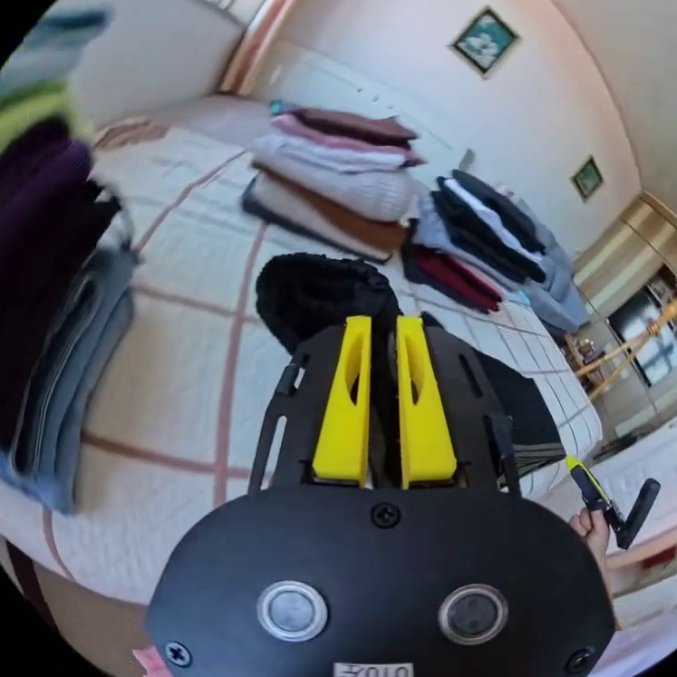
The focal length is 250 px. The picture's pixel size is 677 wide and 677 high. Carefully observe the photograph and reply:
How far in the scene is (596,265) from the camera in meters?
2.98

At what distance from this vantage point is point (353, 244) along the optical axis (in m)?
0.65

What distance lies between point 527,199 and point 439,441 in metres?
4.00

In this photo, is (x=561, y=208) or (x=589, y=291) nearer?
(x=561, y=208)

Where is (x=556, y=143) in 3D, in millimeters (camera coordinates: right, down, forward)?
(2729, -2506, 1808)

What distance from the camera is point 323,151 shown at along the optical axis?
46.4 centimetres

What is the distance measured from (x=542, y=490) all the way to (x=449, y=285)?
74.3cm

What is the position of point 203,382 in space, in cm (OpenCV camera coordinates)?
(-18.7, 6.1, 32.6)

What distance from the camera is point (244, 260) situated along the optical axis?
49.9 cm

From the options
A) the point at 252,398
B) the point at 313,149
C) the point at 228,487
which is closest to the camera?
the point at 228,487

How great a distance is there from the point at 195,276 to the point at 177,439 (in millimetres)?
284

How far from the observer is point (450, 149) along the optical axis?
212.2cm

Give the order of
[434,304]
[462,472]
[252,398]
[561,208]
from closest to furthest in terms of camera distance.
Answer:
[462,472], [252,398], [434,304], [561,208]

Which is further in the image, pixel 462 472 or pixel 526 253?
pixel 526 253

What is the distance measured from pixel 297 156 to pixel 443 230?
1.498ft

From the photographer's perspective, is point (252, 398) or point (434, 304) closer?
point (252, 398)

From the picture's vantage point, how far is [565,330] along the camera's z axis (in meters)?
2.89

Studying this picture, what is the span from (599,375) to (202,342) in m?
4.15

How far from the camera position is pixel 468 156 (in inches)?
84.94

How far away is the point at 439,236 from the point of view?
649 millimetres

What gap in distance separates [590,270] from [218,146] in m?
5.72

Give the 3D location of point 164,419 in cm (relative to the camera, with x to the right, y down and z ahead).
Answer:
(-21.9, 10.2, 27.3)

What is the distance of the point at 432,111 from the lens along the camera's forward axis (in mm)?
1822
